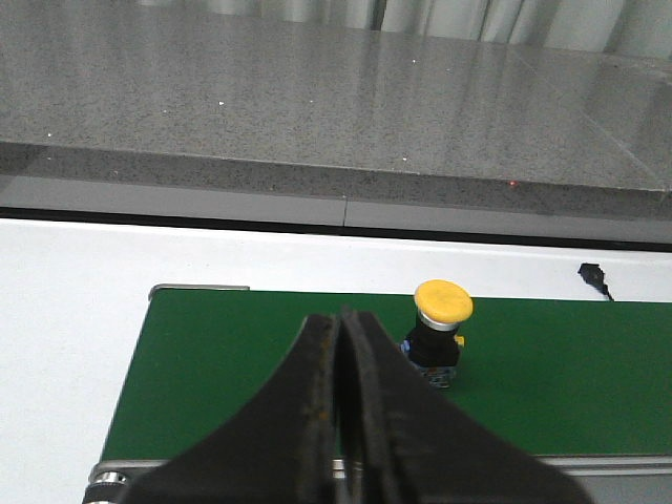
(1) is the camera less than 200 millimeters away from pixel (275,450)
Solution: Yes.
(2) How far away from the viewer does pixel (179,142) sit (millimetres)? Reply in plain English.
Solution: Pixel (179,142) is at a depth of 578 millimeters.
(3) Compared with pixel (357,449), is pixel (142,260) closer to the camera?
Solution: No.
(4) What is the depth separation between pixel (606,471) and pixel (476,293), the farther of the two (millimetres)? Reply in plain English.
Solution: Pixel (476,293) is more remote from the camera than pixel (606,471) by 231 millimeters.
